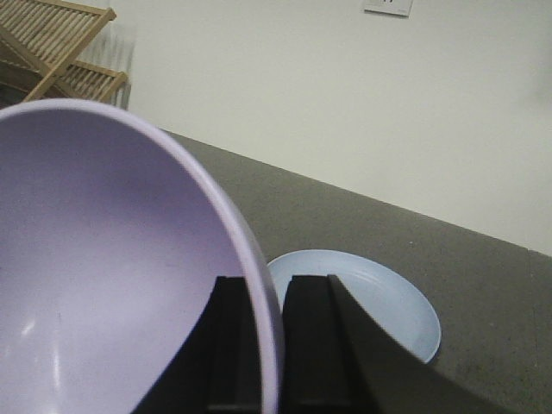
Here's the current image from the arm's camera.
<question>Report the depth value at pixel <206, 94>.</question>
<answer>It's roughly 104.3 centimetres from the lens.</answer>
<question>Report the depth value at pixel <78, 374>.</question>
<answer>It's roughly 15.0 centimetres from the lens.</answer>
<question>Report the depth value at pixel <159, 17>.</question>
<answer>It's roughly 104.5 centimetres from the lens.</answer>
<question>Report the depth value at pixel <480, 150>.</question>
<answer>It's roughly 79.2 centimetres from the lens.</answer>
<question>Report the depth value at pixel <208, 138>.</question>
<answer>It's roughly 108.1 centimetres from the lens.</answer>
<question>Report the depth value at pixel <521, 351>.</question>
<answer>It's roughly 53.2 centimetres from the lens.</answer>
